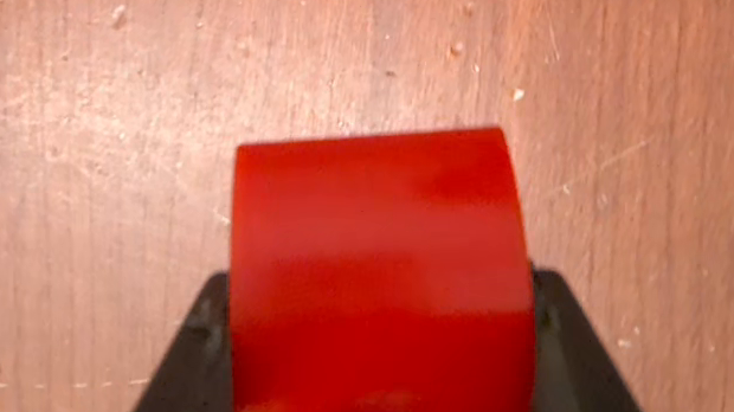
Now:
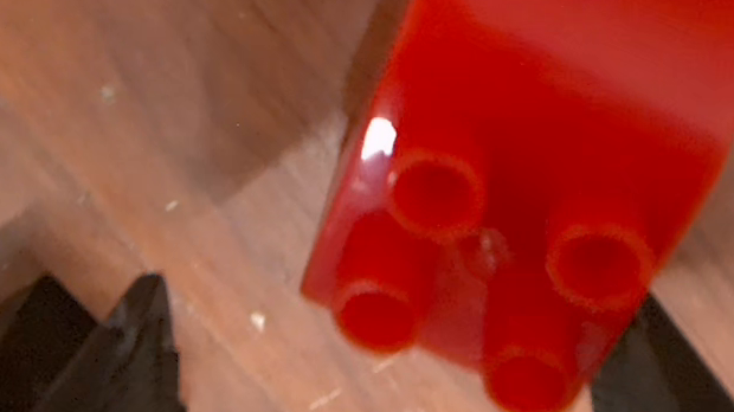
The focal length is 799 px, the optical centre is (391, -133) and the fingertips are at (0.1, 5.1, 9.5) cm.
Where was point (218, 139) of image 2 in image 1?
[2, 232]
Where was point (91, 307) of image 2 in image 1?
out of view
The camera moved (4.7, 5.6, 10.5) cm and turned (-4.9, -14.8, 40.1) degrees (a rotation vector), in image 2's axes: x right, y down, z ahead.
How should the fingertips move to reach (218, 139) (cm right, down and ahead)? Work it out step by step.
In image 1: (2, 232)
Lens distortion: small, but non-square pixels can throw off triangulation
Estimated depth ≈ 10.7 cm
Right of the camera ≈ -2.3 cm
Down from the camera ≈ 3.4 cm
From the fingertips = (right, down, depth) − fingertips = (-2.3, 3.4, 10.7) − (0.1, 5.1, 9.5) = (-2.4, -1.7, 1.2) cm
Would the fingertips close on that exact spot? no
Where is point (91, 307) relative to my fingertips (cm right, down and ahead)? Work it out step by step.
In image 1: out of view, so can't triangulate
Estimated depth ≈ 12.0 cm
Right of the camera ≈ -4.5 cm
Down from the camera ≈ 6.2 cm
From the fingertips = (right, down, depth) − fingertips = (-4.5, 6.2, 12.0) − (0.1, 5.1, 9.5) = (-4.6, 1.1, 2.5) cm
Would the fingertips close on that exact spot? no
